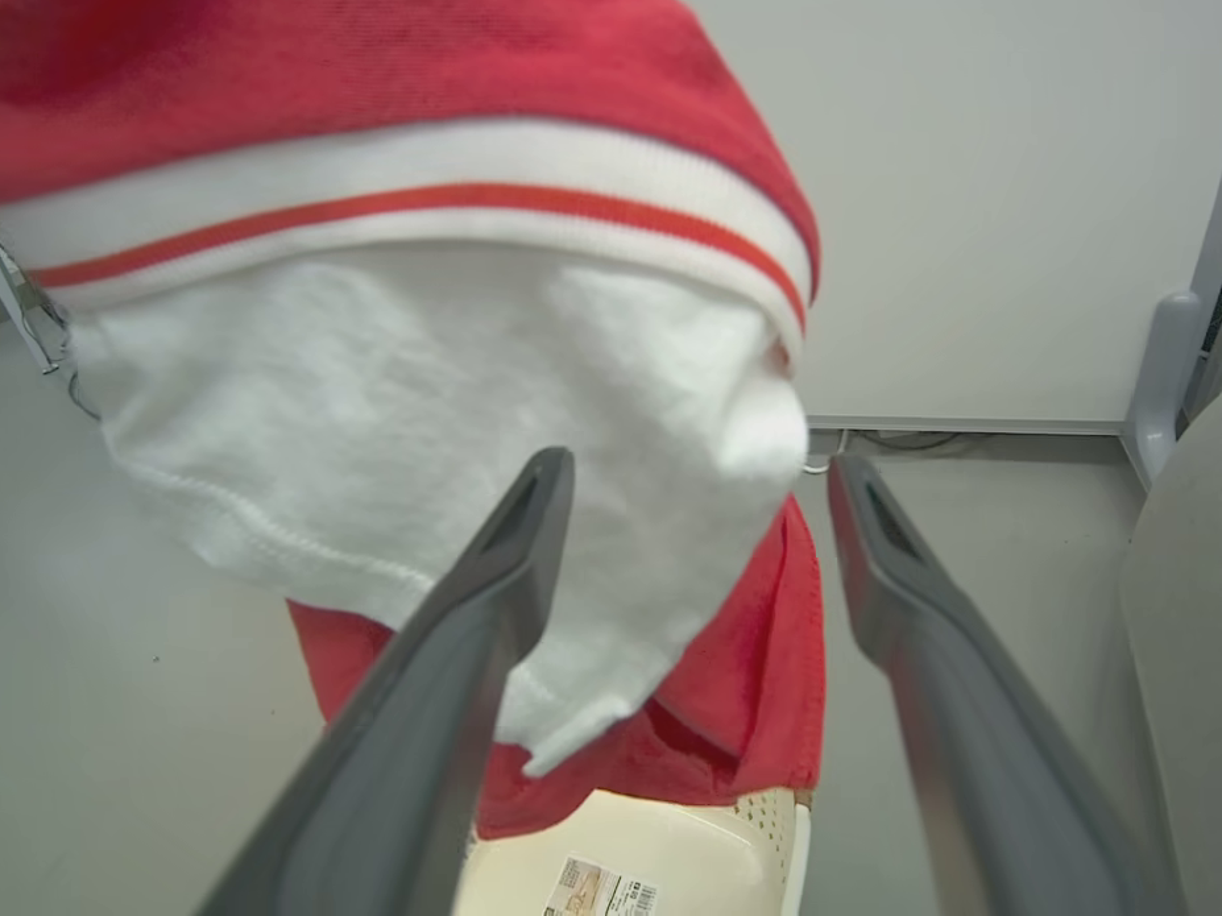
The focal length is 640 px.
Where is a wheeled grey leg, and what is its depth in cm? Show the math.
Position in the image: (1181, 314)
Opposite edges: (1138, 475), (1188, 292)
Apparent size = √((1188 - 1138)² + (475 - 292)²) = 190 px
Physical size ≈ 20.1 cm
Distance = focal length × physical size / apparent size = 640 × 20.1 / 190 = 67.7 cm
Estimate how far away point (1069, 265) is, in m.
0.639
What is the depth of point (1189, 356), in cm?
66.5
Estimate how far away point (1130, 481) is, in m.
0.762
